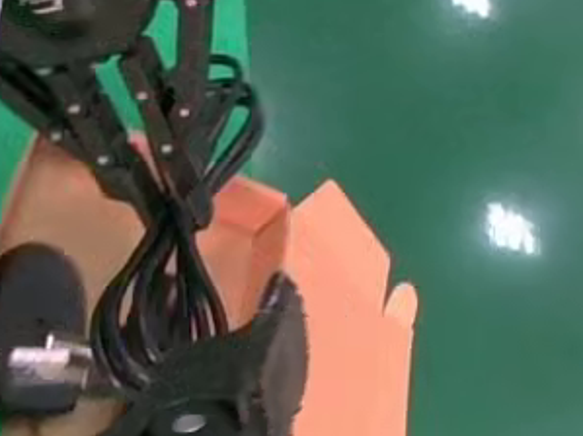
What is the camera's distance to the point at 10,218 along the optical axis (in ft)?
2.013

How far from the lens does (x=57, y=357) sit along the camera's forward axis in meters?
0.559

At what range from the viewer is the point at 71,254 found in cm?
62.8

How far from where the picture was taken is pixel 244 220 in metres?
0.730

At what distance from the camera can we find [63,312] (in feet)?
1.889

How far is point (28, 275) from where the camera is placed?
0.574 m

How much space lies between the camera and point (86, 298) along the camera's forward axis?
2.037 feet

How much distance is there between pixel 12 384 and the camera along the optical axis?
0.540 meters

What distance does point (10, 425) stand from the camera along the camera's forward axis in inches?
21.81
